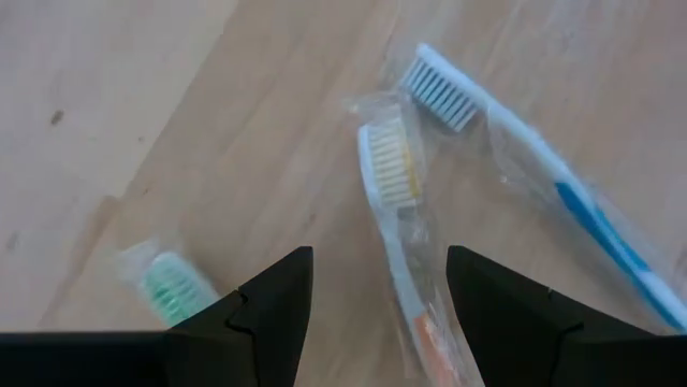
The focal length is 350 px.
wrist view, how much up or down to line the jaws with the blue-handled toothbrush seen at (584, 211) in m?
up 0.012 metres
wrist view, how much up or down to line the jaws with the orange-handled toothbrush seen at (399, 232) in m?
up 0.003 metres
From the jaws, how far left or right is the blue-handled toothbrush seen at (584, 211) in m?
right 0.069 metres
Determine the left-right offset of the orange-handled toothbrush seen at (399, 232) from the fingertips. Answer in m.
right 0.008 metres
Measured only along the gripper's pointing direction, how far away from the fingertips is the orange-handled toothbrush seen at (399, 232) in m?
0.011 metres
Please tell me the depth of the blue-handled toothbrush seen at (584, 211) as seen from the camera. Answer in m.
0.115 metres
